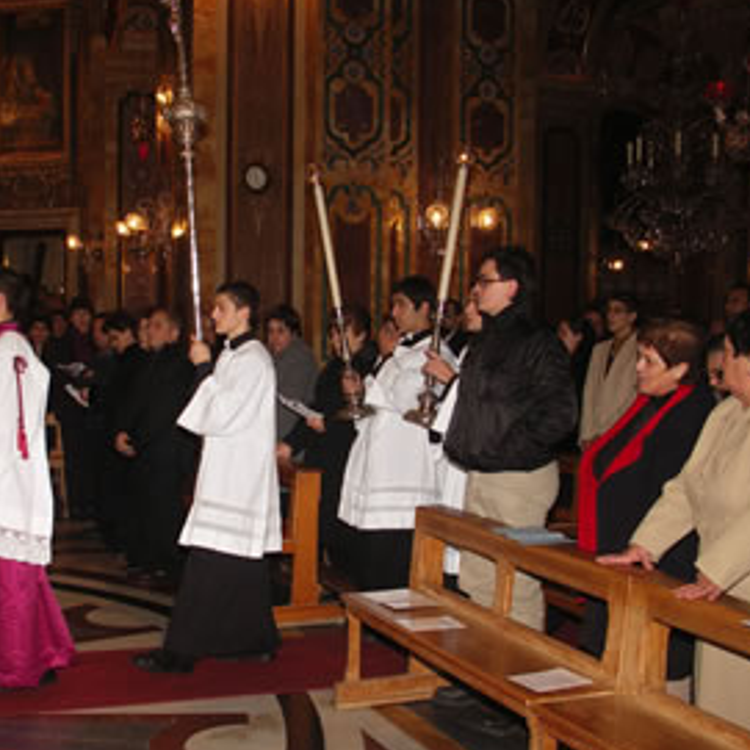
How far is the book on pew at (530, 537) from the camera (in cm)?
377.3
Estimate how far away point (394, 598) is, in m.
4.398
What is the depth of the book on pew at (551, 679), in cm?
336.3
